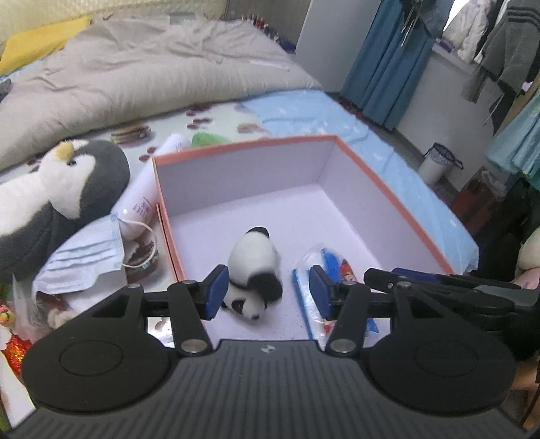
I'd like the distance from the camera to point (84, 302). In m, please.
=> About 0.249 meters.
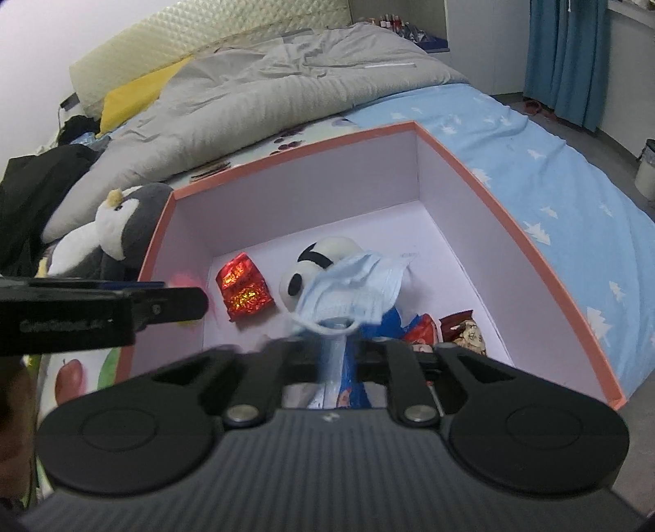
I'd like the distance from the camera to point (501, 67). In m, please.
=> About 1.524 meters.
